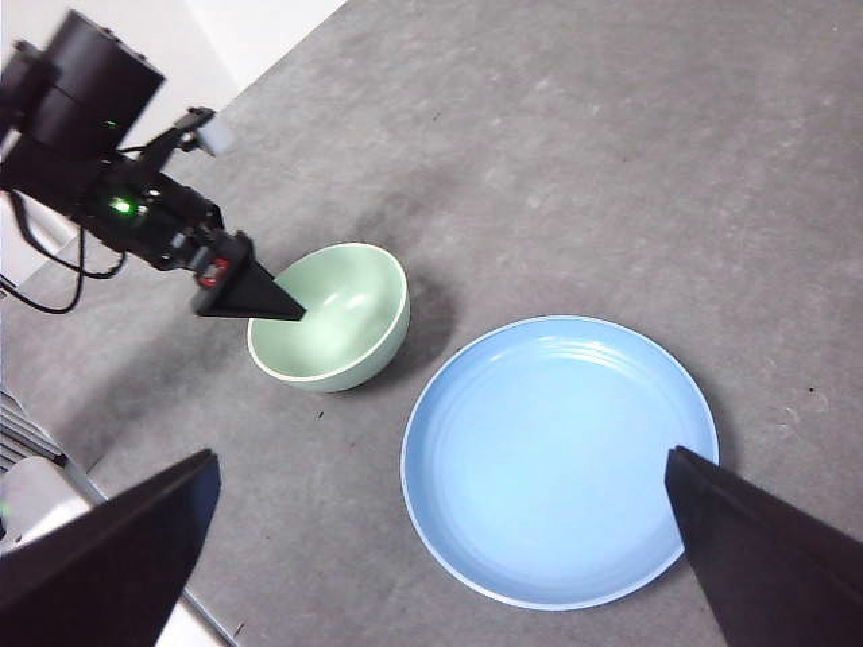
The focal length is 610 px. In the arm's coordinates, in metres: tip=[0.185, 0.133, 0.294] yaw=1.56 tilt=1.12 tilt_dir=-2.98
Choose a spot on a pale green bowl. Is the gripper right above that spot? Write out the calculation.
Pale green bowl: at (348, 286)
Going straight down, the gripper lands: below the picture
Gap right in the picture ~ -0.168 m
Gap up in the picture ~ 0.323 m
Picture right, in the arm's axes = (cos(yaw), sin(yaw)) = (cos(1.56), sin(1.56)) = (0.011, 1.000)
Picture up, in the arm's axes = (-sin(yaw), cos(yaw)) = (-1.000, 0.011)
Move = gap right * picture right + gap up * picture up = -0.168 * (0.011, 1.000) + 0.323 * (-1.000, 0.011) = (-0.325, -0.164) m
Goal = tip + move = (0.185, 0.133) + (-0.325, -0.164) = (-0.140, -0.031) m
Length of the move = sqrt((-0.325)**2 + (-0.164)**2) = 0.364 m
Lined up (within 0.02 m)? 0.364 >= 0.02, so no
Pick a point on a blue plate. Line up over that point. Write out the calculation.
Blue plate: at (541, 434)
Going straight down, the gripper lands: below the picture
Gap right in the picture ~ -0.017 m
Gap up in the picture ~ 0.159 m
Picture right, in the arm's axes = (cos(yaw), sin(yaw)) = (cos(1.56), sin(1.56)) = (0.011, 1.000)
Picture up, in the arm's axes = (-sin(yaw), cos(yaw)) = (-1.000, 0.011)
Move = gap right * picture right + gap up * picture up = -0.017 * (0.011, 1.000) + 0.159 * (-1.000, 0.011) = (-0.159, -0.015) m
Goal = tip + move = (0.185, 0.133) + (-0.159, -0.015) = (0.026, 0.118) m
Length of the move = sqrt((-0.159)**2 + (-0.015)**2) = 0.160 m
Lined up before the move (within 0.02 m)? 0.160 >= 0.02, so no
